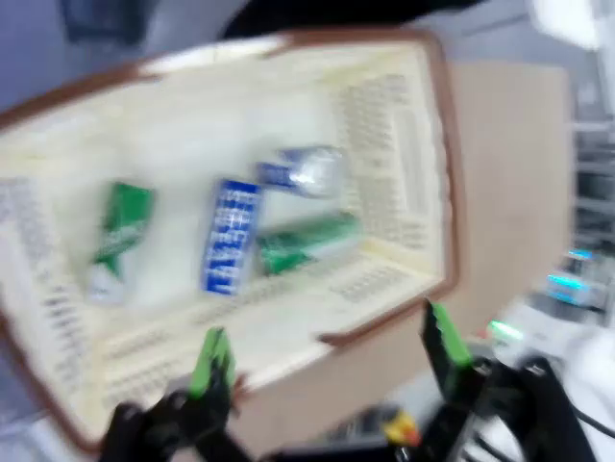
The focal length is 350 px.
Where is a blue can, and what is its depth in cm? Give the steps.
Location: (232, 236)
Opposite edges: (220, 294), (241, 180)
Size in the image = √((241 − 220)² + (294 − 180)²) = 116 px
Real size ≈ 13.3 cm
Distance = focal length × real size / size in the image = 350 × 13.3 / 116 = 40.1 cm
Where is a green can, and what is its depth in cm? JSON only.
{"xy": [118, 236], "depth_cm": 34.2}
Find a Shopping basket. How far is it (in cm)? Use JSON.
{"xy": [423, 173], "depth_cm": 31.9}
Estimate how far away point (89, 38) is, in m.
0.85
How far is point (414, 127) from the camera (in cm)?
30.7
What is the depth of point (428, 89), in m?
0.28
